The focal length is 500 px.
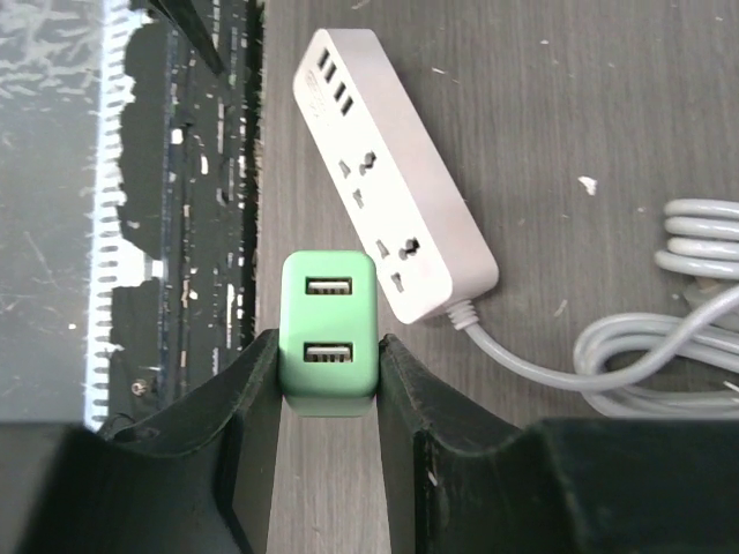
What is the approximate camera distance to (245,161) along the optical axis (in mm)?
325

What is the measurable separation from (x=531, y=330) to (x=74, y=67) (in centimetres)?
38.5

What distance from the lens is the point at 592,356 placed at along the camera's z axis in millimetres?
227

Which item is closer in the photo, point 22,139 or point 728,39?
point 728,39

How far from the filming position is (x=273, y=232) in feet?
1.024

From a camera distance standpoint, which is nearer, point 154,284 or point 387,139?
point 387,139

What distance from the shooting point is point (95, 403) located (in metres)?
0.335

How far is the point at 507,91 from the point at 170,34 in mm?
242

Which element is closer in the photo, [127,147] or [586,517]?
[586,517]

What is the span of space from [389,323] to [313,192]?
3.69 inches

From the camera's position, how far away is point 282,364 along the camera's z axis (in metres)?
0.123

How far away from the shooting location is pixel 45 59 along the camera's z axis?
38.7 centimetres

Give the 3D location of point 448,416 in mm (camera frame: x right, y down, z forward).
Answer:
(13, 23, 84)

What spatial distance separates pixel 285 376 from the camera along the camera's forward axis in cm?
12.2

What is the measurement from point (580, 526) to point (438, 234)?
0.660 feet

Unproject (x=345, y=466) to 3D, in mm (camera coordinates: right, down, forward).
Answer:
(-14, 108, 282)

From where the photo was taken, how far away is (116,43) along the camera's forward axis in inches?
14.39
